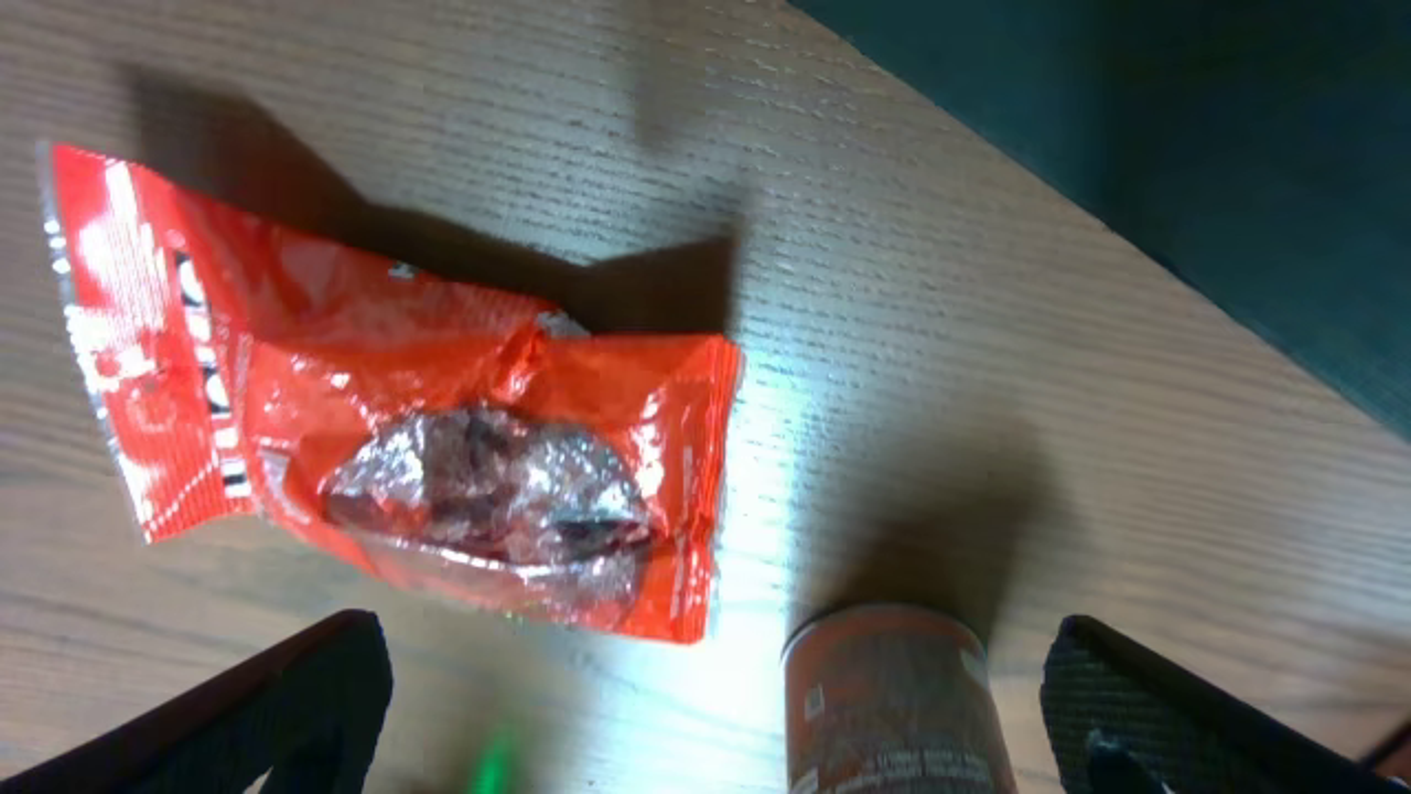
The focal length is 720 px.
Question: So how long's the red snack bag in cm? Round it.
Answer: 15

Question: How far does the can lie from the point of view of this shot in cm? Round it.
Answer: 19

